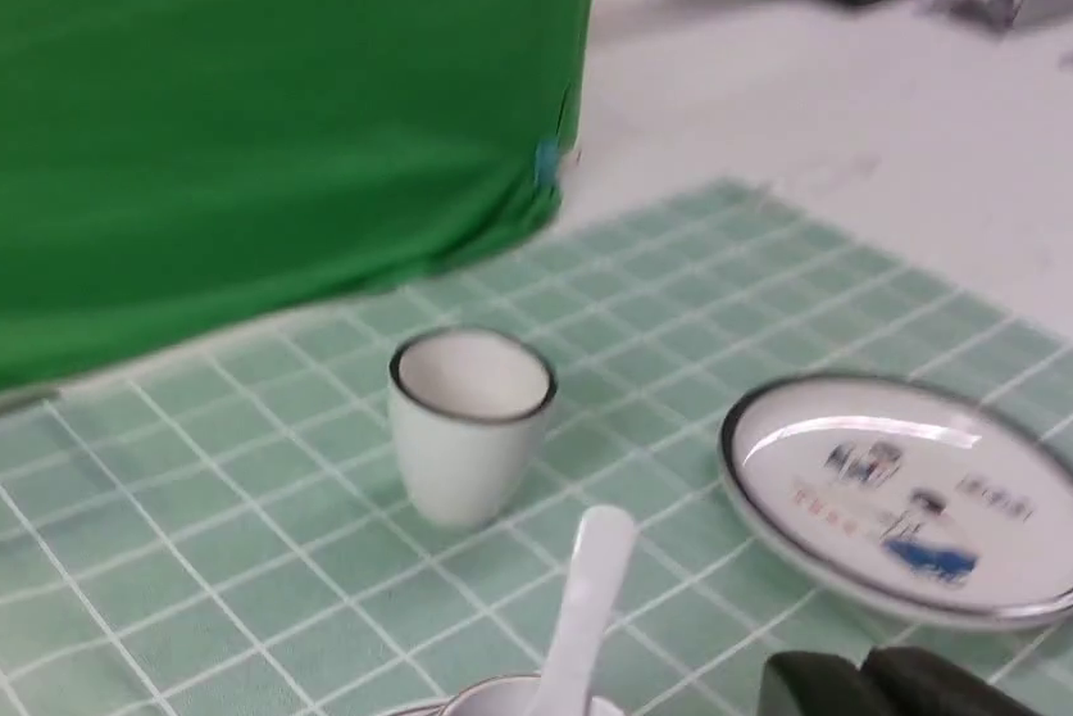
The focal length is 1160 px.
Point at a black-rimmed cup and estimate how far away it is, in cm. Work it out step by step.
Location: (474, 381)
Edge pixels: (472, 327), (472, 526)
Apparent size = 526 − 327 = 199 px
Real size ≈ 9.6 cm
Depth = focal length × real size / apparent size = 1160 × 9.6 / 199 = 56.0 cm
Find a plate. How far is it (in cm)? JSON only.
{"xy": [895, 488], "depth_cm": 60.8}
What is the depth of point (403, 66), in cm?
67.6
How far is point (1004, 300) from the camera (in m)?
0.791
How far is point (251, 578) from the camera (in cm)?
52.7
